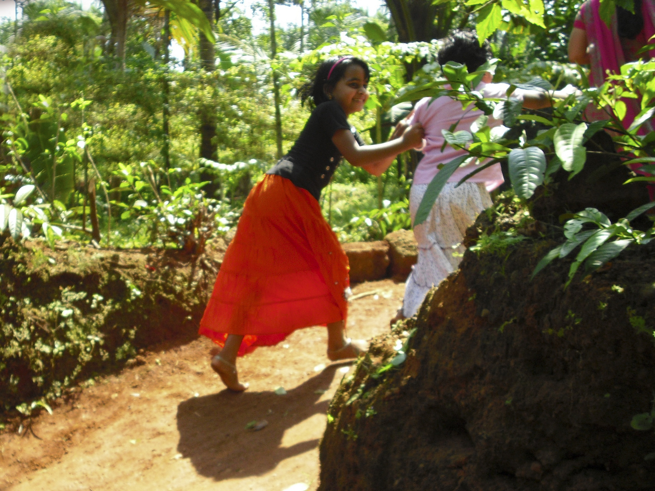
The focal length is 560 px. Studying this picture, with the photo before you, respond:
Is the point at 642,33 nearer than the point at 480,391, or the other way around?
the point at 480,391

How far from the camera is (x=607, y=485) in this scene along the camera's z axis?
1.17 meters

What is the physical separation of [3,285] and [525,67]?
5.53 meters

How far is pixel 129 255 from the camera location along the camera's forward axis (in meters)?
3.94

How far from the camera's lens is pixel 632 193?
1490mm

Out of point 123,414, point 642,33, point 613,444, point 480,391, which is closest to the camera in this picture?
point 613,444

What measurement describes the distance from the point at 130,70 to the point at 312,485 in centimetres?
536

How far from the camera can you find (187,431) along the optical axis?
116 inches

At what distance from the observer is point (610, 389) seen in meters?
1.18

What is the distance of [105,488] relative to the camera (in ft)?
8.26

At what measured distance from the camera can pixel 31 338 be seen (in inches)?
127

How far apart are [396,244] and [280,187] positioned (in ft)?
7.72

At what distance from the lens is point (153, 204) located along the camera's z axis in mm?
4921

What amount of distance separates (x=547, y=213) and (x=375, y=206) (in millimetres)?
6025

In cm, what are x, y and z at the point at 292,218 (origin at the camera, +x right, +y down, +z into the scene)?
(-19, -14, 302)

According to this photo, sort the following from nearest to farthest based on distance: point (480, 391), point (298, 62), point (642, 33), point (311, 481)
point (480, 391)
point (311, 481)
point (642, 33)
point (298, 62)

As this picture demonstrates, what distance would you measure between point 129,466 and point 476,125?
2.29 metres

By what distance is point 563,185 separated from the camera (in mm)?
1502

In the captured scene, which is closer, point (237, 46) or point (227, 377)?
point (227, 377)

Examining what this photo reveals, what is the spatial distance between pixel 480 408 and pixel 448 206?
5.92 ft

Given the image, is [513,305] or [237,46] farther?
[237,46]

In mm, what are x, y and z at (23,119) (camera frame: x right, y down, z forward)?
(-2154, -896, 3964)

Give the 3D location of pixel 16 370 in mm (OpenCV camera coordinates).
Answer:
(-1751, 705, 3141)
